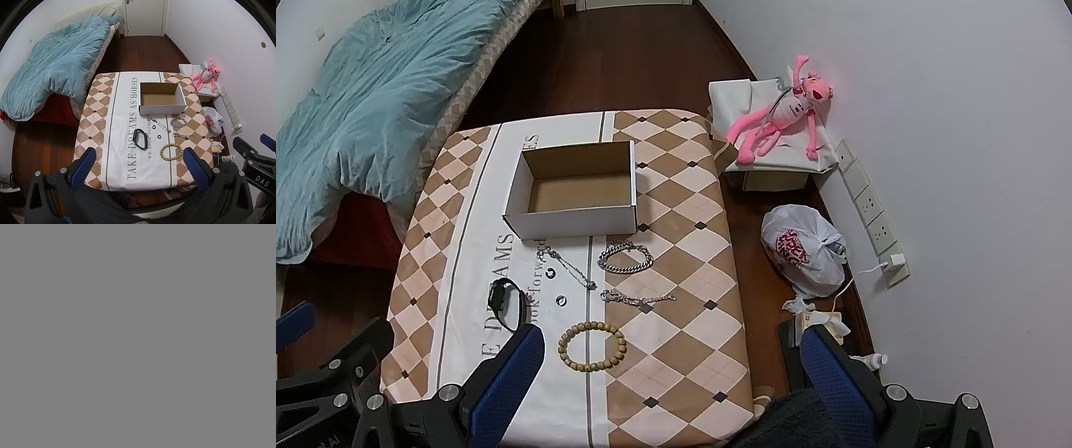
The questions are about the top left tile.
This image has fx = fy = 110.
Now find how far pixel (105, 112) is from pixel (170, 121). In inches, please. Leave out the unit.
11.1

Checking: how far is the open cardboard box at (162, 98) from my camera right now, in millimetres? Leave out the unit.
480

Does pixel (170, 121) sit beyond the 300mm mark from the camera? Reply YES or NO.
YES

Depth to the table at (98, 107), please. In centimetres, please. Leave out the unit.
46.1

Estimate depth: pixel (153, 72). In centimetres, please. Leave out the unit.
57.4

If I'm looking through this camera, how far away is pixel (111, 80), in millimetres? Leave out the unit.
542

